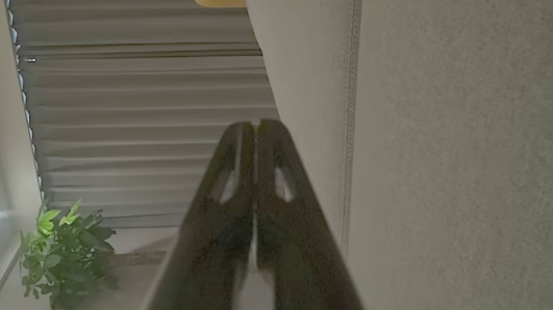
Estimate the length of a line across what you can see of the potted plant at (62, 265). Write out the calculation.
True size ≈ 64.0 cm
Edges: (20, 267), (112, 263)
Size in pixels = sqrt((112 - 20)^2 + (267 - 263)^2) = 92 px
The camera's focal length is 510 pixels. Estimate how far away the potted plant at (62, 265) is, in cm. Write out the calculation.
Distance = focal length * true size / size in pixels = 510 * 64.0 / 92 = 354.8 cm
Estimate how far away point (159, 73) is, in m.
4.02
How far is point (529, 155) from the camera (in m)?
0.19
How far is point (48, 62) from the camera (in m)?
3.96
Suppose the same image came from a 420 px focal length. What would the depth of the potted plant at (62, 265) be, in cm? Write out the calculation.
Distance = focal length * true size / size in pixels = 420 * 64.0 / 92 = 292.2 cm
